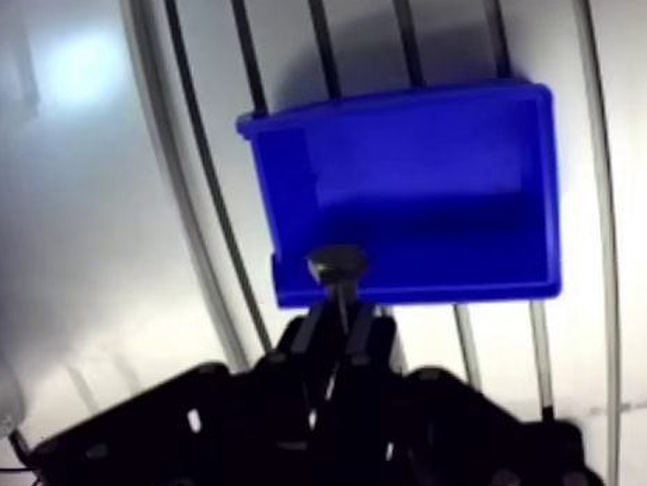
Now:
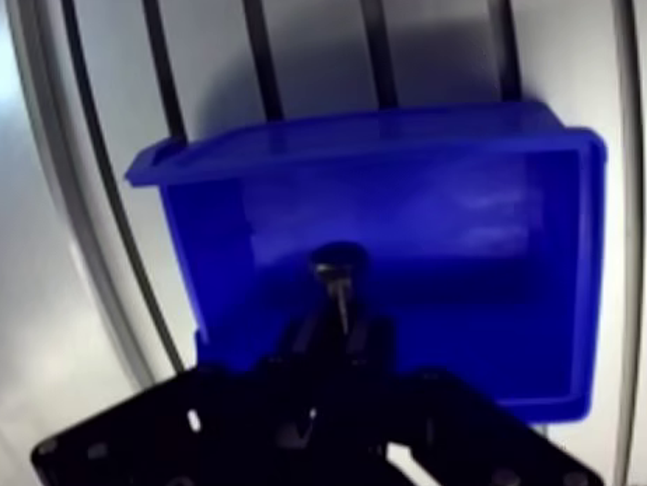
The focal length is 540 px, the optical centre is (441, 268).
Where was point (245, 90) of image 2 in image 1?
[313, 75]
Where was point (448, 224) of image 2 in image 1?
[463, 170]
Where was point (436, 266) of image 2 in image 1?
[455, 202]
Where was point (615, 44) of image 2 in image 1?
[578, 34]
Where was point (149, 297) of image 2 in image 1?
[230, 240]
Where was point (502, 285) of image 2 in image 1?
[504, 215]
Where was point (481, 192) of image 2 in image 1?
[486, 145]
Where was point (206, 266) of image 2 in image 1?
[284, 203]
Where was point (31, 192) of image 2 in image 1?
[137, 157]
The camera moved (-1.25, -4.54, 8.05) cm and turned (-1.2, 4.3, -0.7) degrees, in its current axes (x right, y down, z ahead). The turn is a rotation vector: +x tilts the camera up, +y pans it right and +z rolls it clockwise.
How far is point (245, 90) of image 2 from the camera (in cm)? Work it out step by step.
In image 1: (313, 75)
Lens distortion: too large to triangulate
Depth by eye ~ 21.1 cm
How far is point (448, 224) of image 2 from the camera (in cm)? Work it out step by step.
In image 1: (463, 170)
Lens distortion: small
With the camera's turn undone = (463, 170) rotated by (1.2, -4.3, 0.7) degrees = (424, 158)
Parallax in y = 158 - 224 = -66 px
Pixels from centre = 158 - 268 = -110 px
Depth = (focal length * move down - pixels from centre * move ahead) / parallax = (540 * (-4.54) - (-110) * 8.05) / (-66) = (-2451.6 - (-885.5)) / (-66) = -1566.1 / (-66) = 23.7 cm
